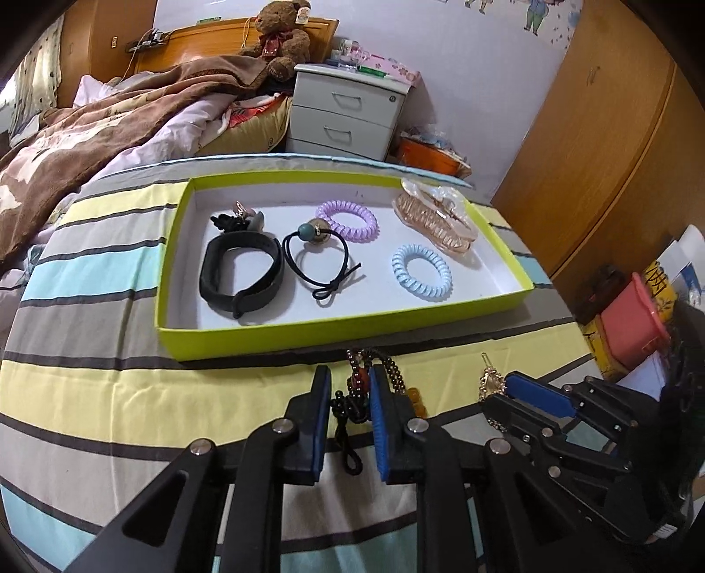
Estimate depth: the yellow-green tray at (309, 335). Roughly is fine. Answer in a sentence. Its depth is about 14 cm.
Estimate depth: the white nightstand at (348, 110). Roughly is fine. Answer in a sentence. Its depth is about 77 cm.
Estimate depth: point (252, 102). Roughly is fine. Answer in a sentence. Its depth is about 71 cm.
